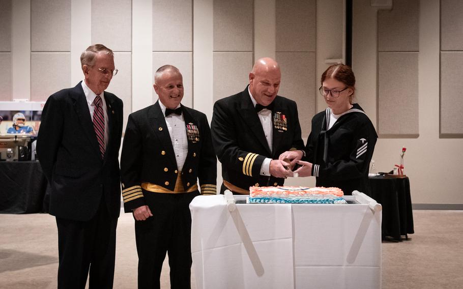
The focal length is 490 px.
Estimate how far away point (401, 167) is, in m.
5.709
